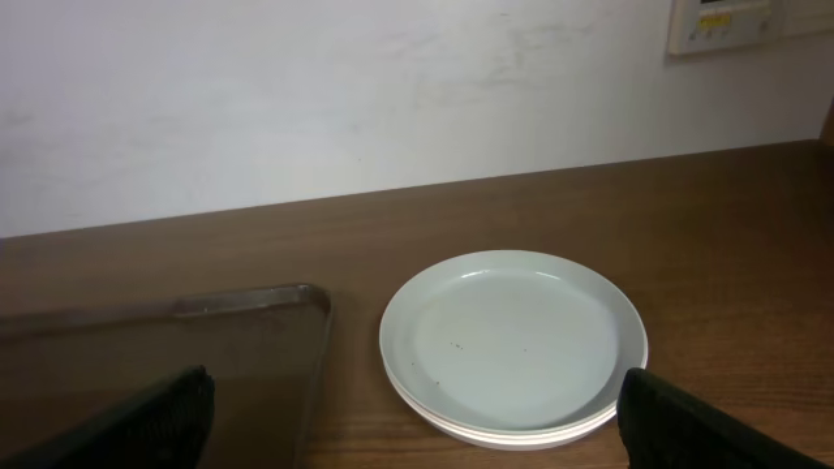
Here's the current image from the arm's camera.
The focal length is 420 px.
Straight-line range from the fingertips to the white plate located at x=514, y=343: 242 millimetres.
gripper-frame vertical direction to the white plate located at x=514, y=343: Down.
